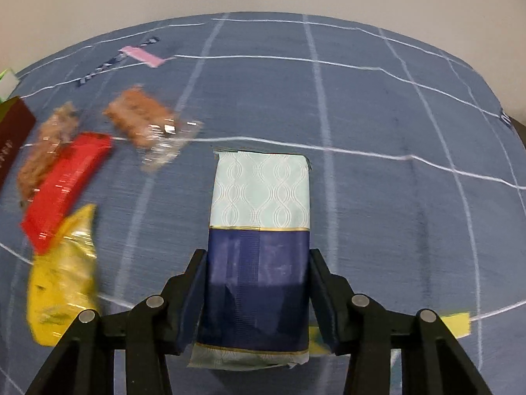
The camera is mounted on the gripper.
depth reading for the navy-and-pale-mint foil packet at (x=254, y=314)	0.097 meters.
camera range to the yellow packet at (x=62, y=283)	0.105 meters.
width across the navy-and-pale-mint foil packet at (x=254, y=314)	0.047 meters.
